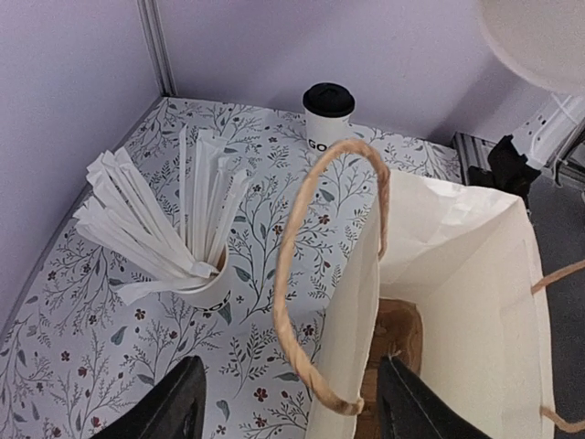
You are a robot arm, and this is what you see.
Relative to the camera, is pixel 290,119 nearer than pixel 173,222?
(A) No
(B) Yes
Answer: (A)
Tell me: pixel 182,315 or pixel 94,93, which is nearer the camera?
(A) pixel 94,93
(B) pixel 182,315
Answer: (B)
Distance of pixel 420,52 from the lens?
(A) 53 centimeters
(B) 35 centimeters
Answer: (A)
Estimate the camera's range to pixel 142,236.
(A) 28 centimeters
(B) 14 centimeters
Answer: (A)
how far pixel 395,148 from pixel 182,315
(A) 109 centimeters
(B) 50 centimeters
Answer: (B)
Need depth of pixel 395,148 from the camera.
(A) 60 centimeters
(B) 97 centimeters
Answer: (A)
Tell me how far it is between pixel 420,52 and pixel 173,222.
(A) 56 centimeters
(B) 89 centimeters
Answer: (A)
